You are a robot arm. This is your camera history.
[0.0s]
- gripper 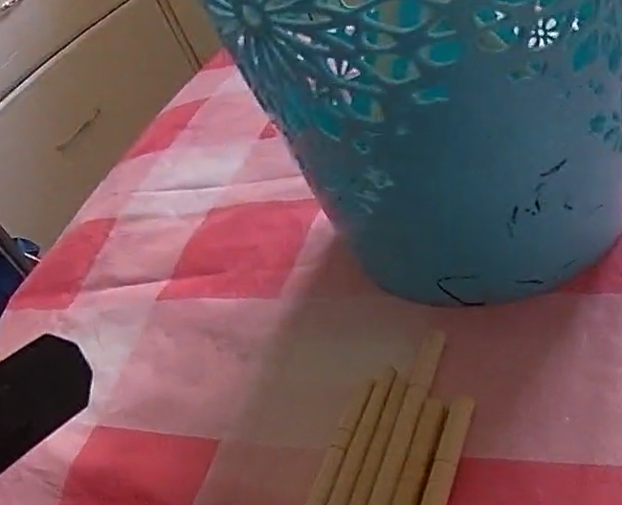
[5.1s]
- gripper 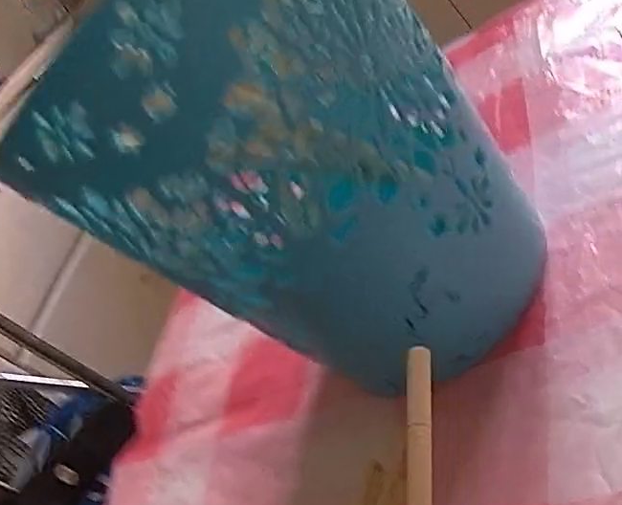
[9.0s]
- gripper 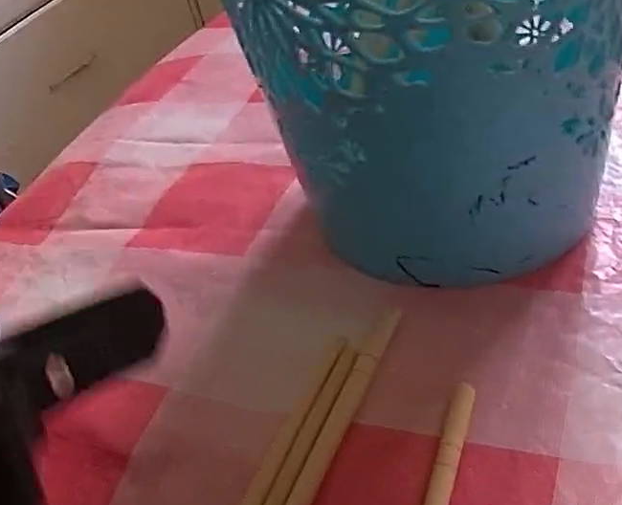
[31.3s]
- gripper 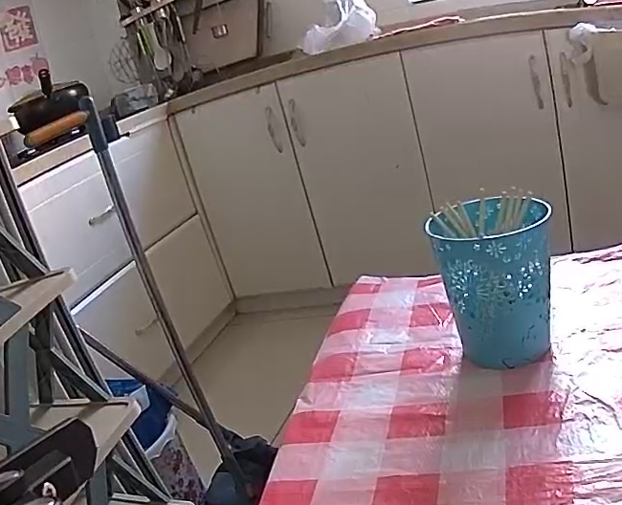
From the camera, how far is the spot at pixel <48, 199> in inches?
53.4 inches.
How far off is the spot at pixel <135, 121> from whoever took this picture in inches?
65.6 inches.
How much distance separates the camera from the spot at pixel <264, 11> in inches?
82.9 inches.
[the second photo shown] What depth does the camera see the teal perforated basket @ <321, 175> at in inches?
5.7 inches.
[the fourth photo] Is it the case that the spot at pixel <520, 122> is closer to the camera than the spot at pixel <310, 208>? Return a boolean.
True
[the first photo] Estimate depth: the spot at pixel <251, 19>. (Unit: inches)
4.9 inches.
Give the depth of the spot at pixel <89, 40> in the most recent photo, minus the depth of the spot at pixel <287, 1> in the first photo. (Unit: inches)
81.9 inches.
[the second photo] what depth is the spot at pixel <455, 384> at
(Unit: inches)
7.5 inches.
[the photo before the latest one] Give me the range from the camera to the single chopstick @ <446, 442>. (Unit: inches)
5.3 inches.
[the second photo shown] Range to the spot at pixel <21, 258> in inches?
45.2 inches.
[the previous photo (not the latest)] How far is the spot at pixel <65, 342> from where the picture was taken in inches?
4.2 inches.
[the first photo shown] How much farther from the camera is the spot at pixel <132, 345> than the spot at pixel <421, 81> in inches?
3.8 inches.
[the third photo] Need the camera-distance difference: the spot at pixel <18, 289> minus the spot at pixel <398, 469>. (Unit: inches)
4.0 inches.
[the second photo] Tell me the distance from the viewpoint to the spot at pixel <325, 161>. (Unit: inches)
5.7 inches.
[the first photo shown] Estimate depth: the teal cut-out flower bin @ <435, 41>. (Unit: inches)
4.4 inches.
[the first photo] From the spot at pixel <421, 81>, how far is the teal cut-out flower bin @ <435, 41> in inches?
0.4 inches.
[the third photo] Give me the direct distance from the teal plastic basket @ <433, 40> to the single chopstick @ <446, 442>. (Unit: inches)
3.6 inches.
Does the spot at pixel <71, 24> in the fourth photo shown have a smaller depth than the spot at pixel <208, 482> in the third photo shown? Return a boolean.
False
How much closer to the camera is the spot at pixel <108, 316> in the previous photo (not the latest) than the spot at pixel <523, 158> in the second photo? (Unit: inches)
4.8 inches.
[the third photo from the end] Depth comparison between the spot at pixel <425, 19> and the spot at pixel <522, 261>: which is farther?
The spot at pixel <425, 19>.
